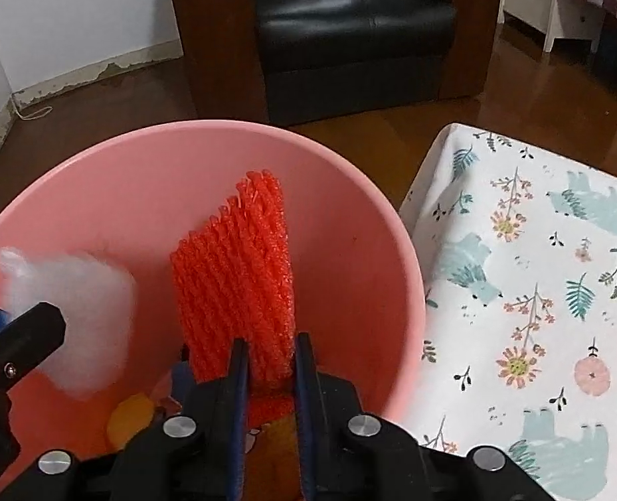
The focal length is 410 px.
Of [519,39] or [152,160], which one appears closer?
[152,160]

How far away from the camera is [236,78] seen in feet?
3.065

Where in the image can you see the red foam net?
(234, 270)

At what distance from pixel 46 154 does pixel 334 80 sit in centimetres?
96.4

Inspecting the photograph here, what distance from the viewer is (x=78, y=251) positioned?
23.2 centimetres

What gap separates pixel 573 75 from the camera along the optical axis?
141.1cm

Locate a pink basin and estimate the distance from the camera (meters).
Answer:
(367, 217), 0.183 meters

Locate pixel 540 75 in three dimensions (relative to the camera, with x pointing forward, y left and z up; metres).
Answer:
(1.381, -0.978, 0.708)

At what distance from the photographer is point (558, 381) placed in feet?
0.521

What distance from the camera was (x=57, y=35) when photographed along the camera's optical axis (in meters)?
1.263

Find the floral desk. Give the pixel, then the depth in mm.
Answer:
[599, 336], 170 mm

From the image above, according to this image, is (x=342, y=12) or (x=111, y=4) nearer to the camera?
(x=342, y=12)

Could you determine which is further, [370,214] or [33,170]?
[33,170]

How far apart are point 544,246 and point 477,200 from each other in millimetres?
48

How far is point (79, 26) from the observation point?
127.8cm

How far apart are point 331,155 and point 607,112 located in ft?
5.366

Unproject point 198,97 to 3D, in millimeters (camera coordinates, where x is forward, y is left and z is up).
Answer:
(949, 271, 384)

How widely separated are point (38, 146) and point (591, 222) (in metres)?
1.520

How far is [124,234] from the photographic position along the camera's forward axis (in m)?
0.252

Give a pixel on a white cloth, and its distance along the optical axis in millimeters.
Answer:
[520, 270], 197 millimeters

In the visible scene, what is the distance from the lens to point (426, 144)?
1.056 metres
